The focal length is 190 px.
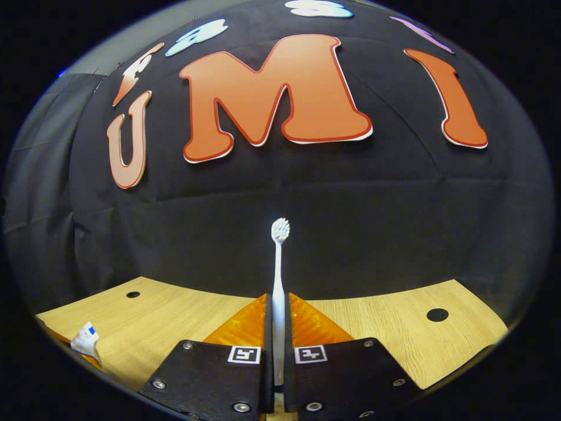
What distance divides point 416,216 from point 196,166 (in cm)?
45.6

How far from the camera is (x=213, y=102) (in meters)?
0.298

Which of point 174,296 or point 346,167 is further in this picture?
point 174,296

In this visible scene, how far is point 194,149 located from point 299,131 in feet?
0.706

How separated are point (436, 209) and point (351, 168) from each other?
20.3 centimetres

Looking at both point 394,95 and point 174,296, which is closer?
point 394,95

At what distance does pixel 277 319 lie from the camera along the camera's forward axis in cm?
10.7

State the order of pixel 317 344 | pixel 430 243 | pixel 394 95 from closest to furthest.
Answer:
pixel 317 344
pixel 394 95
pixel 430 243

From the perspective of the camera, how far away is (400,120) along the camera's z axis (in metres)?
0.239

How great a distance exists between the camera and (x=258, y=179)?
13.34 inches

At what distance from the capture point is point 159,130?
13.49 inches

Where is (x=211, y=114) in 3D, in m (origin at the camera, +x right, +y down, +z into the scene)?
(-0.133, -0.216, 0.308)

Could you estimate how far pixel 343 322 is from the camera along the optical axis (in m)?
0.321

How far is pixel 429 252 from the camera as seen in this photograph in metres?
0.308

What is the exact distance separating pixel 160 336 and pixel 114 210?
0.521 m

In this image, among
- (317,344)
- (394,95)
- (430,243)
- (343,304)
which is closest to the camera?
(317,344)

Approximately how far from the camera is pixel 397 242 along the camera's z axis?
1.050 ft

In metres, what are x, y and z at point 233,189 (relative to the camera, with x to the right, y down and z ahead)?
(-0.092, -0.048, 0.356)

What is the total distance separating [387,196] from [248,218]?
27.2 centimetres

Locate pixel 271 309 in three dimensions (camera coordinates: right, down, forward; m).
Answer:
(-0.006, 0.079, 0.115)

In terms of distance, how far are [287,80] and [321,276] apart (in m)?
0.453

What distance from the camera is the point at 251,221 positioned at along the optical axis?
0.374 metres
